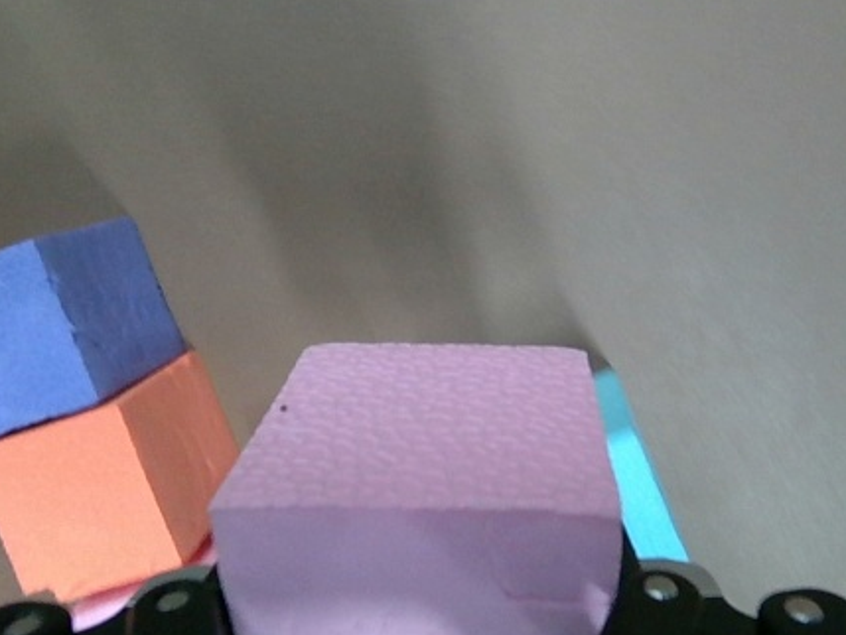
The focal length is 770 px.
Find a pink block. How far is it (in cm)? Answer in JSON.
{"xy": [417, 515], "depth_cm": 10.6}
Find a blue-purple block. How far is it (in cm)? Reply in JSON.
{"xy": [32, 334], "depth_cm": 24.7}
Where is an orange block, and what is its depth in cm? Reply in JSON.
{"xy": [97, 495], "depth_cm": 25.3}
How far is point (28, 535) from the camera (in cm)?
25.6
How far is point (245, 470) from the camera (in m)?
0.12
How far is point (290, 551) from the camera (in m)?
0.11
